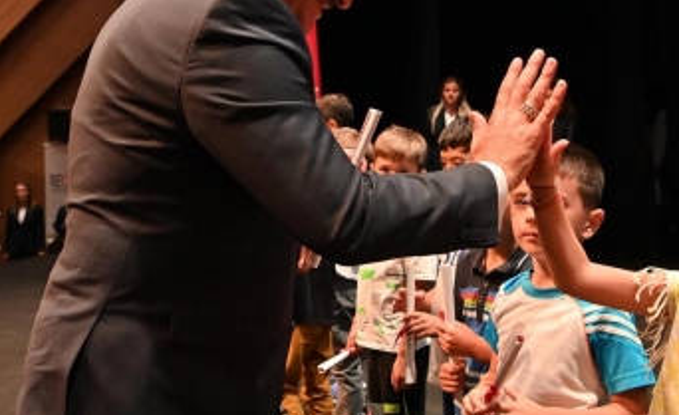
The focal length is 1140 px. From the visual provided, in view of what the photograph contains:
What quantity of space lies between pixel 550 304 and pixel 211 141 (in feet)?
2.91

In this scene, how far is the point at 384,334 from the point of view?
10.3 ft

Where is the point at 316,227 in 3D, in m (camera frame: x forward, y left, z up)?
(1.22, 0.02, -0.02)

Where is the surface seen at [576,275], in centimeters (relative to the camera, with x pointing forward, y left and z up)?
(159, -33, -9)

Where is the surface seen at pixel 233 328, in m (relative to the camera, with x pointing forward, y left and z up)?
(1.33, 0.12, -0.14)

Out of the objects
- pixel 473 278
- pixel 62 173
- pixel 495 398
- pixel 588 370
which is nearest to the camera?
pixel 495 398

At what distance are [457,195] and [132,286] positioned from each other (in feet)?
1.27

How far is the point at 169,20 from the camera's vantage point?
1.28m

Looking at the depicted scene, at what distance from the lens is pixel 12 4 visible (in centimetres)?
1158

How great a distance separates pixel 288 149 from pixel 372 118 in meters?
0.45

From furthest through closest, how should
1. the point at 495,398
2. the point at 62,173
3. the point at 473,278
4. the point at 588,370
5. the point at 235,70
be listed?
the point at 62,173
the point at 473,278
the point at 588,370
the point at 495,398
the point at 235,70

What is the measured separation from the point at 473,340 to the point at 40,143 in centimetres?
1073

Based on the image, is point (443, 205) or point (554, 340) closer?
point (443, 205)

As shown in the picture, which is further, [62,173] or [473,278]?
[62,173]

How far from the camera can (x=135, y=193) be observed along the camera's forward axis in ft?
4.27

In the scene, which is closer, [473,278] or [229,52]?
[229,52]

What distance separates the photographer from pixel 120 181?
4.30 feet

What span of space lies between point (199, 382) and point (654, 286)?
69 cm

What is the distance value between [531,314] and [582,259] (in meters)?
0.37

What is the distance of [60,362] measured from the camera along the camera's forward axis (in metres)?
1.34

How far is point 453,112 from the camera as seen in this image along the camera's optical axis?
22.2ft

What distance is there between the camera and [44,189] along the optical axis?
39.1 ft

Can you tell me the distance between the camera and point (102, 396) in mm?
1322
